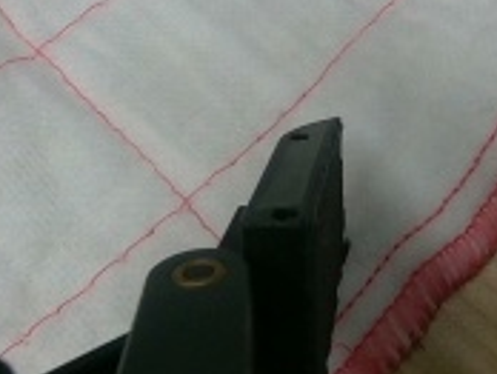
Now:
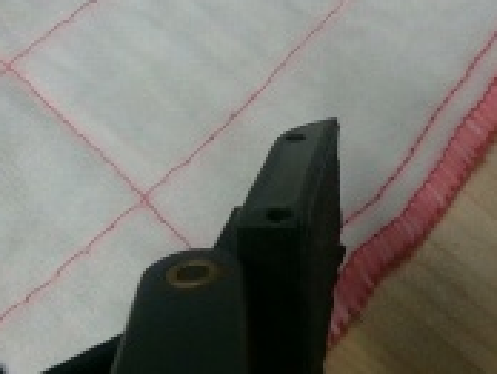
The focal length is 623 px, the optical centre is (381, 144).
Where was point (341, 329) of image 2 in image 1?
[401, 354]
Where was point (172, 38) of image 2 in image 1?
[216, 27]
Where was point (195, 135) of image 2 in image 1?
[241, 135]
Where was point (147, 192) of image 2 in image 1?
[189, 195]
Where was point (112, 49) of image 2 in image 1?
[150, 37]
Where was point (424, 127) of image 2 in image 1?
[490, 135]
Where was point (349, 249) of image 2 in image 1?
[410, 268]
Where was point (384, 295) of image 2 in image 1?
[447, 319]
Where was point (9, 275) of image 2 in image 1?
[40, 282]
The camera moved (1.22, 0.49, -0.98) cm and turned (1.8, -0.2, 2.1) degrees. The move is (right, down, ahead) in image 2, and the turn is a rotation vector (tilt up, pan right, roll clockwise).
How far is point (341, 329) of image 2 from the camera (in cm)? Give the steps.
In image 1: (401, 354)
Lens distortion: small
With the camera's turn undone = (401, 354) rotated by (-1.8, 0.2, -2.1) degrees = (412, 375)
Parallax in x = 412 - 341 = 71 px
Pixels from centre = 412 - 381 = 31 px
Depth = (focal length × move right - pixels from centre × move ahead) / parallax = (623 × 1.22 - 31 × (-0.98)) / 71 = (760.06 - (-30.38)) / 71 = 790.44 / 71 = 11.1 cm
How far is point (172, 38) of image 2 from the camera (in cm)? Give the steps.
In image 1: (216, 27)
Lens distortion: small
With the camera's turn undone = (216, 27) rotated by (-1.8, 0.2, -2.1) degrees = (215, 53)
Parallax in x = 215 - 172 = 43 px
Pixels from centre = 215 - 381 = -166 px
Depth = (focal length × move right - pixels from centre × move ahead) / parallax = (623 × 1.22 - (-166) × (-0.98)) / 43 = (760.06 - 162.68) / 43 = 597.38 / 43 = 13.9 cm
